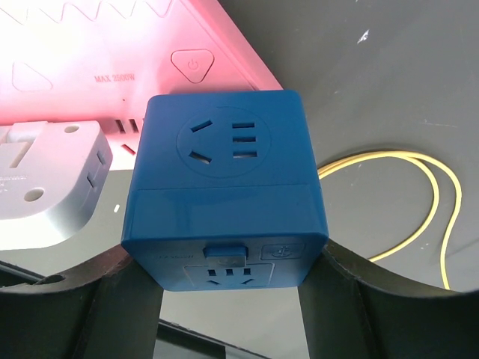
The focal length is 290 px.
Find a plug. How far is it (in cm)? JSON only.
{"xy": [54, 164], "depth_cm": 10.6}
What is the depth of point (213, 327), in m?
0.323
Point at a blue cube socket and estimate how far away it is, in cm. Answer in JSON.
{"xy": [225, 215], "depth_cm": 8.4}
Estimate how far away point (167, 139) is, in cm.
9.9
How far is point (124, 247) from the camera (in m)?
0.084
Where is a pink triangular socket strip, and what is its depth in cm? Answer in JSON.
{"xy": [92, 59], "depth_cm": 10.8}
